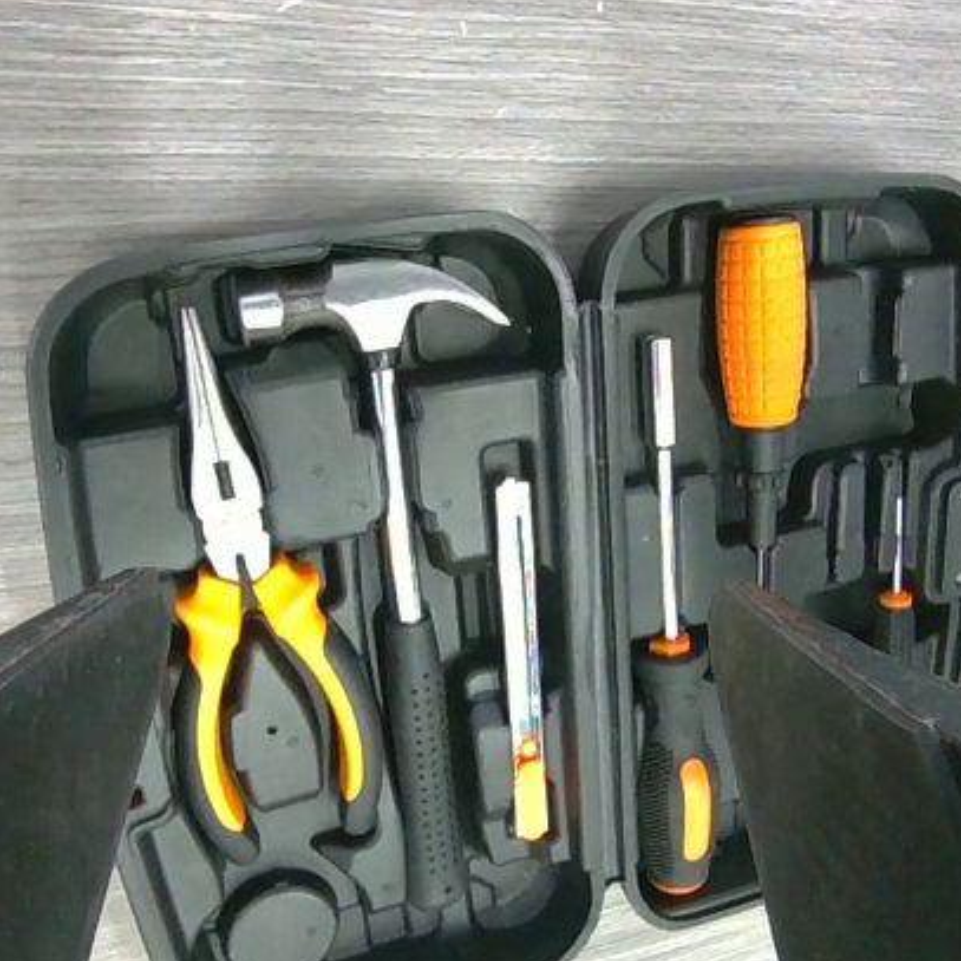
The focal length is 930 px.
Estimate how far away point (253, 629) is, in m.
0.258
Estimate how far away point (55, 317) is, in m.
0.212
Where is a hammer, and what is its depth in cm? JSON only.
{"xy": [367, 301], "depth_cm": 24.3}
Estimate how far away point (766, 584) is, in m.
0.312
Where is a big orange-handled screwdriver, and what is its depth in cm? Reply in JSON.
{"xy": [761, 253], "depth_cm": 27.1}
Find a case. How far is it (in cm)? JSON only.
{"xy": [289, 950], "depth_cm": 29.5}
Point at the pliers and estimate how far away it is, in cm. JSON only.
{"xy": [242, 579], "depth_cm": 25.2}
